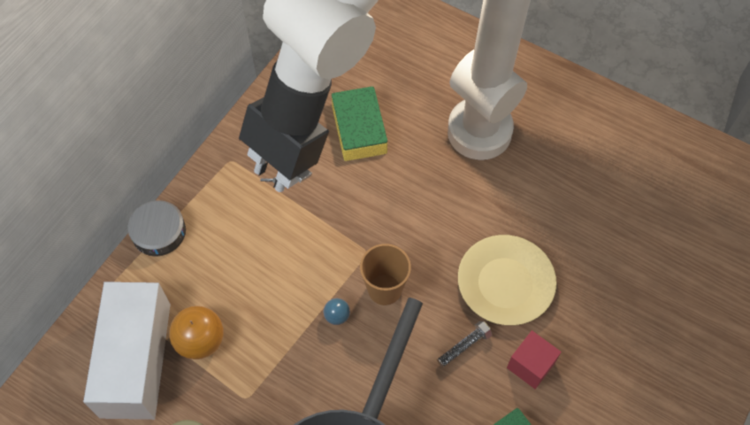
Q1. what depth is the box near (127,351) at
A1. The box near (127,351) has a depth from the camera of 1.3 m.

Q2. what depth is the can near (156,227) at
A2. The can near (156,227) has a depth from the camera of 1.4 m.

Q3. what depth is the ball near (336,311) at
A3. The ball near (336,311) has a depth from the camera of 1.3 m.

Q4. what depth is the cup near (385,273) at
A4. The cup near (385,273) has a depth from the camera of 1.4 m.

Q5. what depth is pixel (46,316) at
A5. Pixel (46,316) has a depth from the camera of 2.0 m.

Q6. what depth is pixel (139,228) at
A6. Pixel (139,228) has a depth from the camera of 1.4 m.

